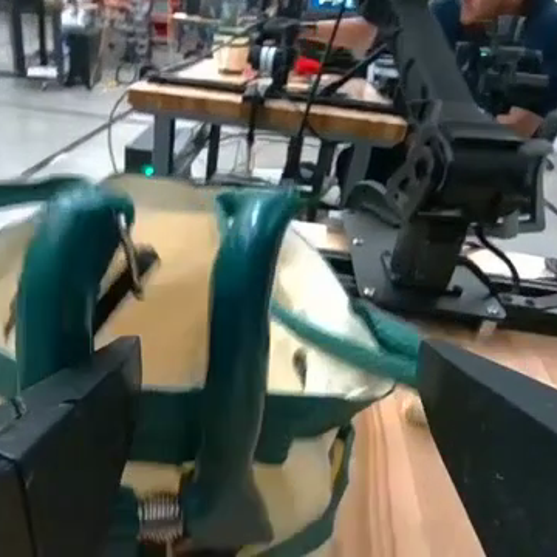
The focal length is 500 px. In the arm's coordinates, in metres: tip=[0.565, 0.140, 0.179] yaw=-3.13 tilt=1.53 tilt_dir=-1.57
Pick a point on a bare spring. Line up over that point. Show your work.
Bare spring: at (157, 519)
Where the gripper would land: (281, 369)
Error right in the picture ≈ -0.026 m
Error up in the picture ≈ -0.001 m
Picture right, in the arm's axes = (cos(yaw), sin(yaw)) = (cos(-3.13), sin(-3.13)) = (-1.000, -0.012)
Picture up, in the arm's axes = (-sin(yaw), cos(yaw)) = (0.012, -1.000)
Move = error right × picture right + error up × picture up = -0.026 × (-1.000, -0.012) + (-0.001) × (0.012, -1.000) = (0.026, 0.001) m
New position = tip + move = (0.565, 0.140) + (0.026, 0.001) = (0.591, 0.141) m
Distance to move = √(0.026² + 0.001²) = 0.026 m
Lined up before moving (within 0.02 m)? 0.026 ≥ 0.02, so no
